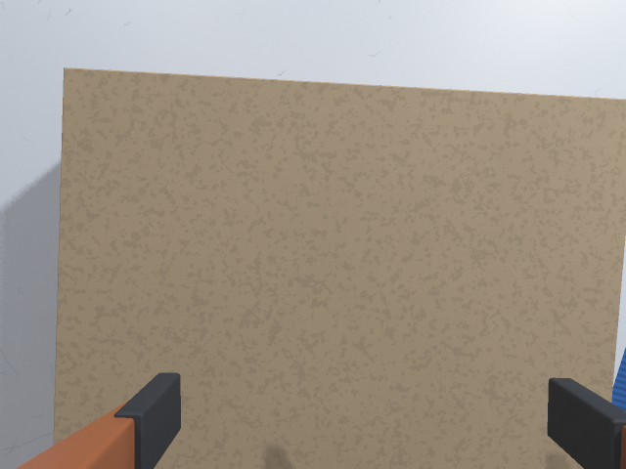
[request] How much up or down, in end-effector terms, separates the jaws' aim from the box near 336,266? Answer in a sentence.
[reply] Jog 3.6 cm up.
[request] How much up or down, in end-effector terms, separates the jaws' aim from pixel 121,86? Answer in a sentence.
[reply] Jog 11.1 cm up.
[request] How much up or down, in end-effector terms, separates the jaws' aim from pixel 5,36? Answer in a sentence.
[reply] Jog 15.8 cm up.
